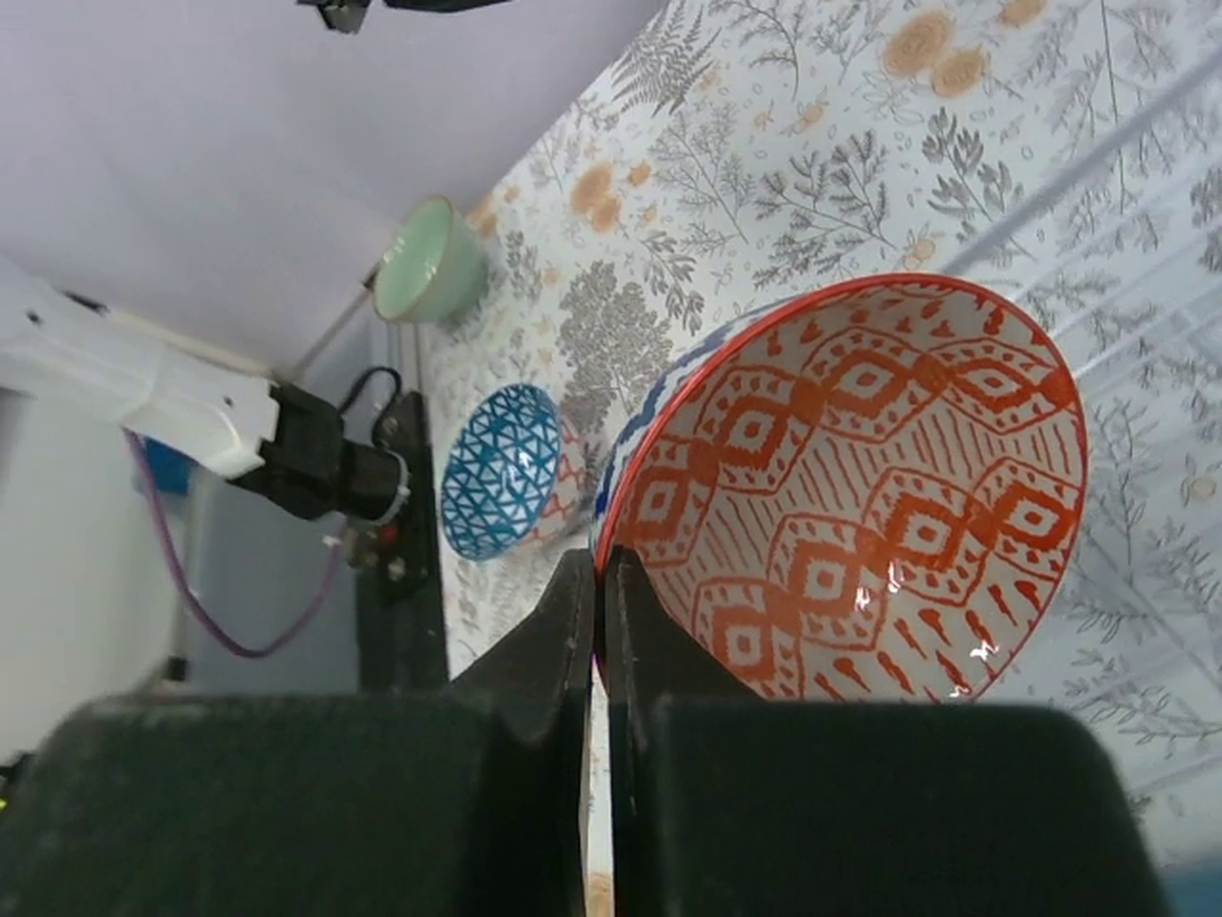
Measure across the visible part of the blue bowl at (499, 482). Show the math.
True size ≈ 11.6 cm
Opposite edges: (473, 558), (530, 386)
Apparent size = √((530 − 473)² + (558 − 386)²) = 181 px
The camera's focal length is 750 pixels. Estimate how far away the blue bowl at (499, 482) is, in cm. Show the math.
Distance = focal length × true size / apparent size = 750 × 11.6 / 181 = 48.1 cm
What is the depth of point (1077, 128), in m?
0.342
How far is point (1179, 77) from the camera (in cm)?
31.9
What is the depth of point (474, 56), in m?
0.663
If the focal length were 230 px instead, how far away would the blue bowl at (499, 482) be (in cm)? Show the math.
Distance = focal length × true size / apparent size = 230 × 11.6 / 181 = 14.7 cm
